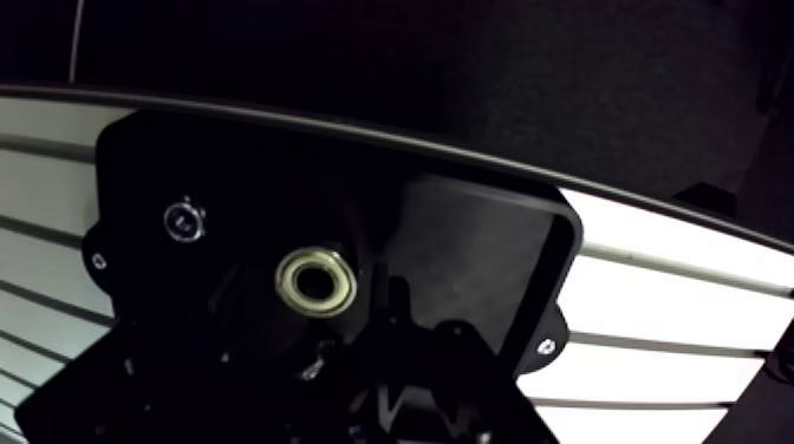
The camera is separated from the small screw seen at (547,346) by 204 mm.
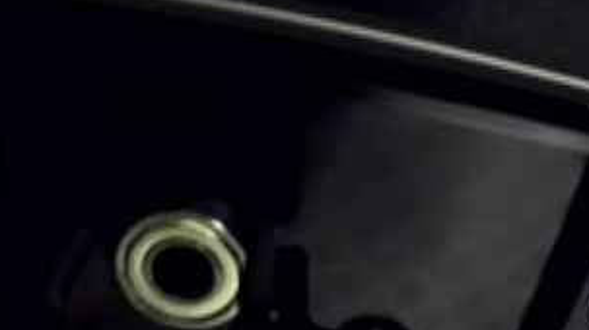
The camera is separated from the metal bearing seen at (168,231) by 173 mm.
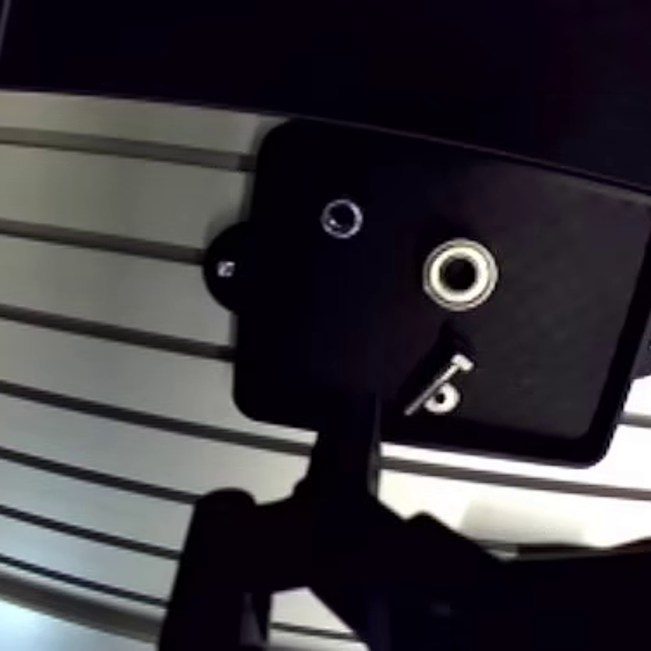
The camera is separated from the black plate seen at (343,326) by 327 mm.
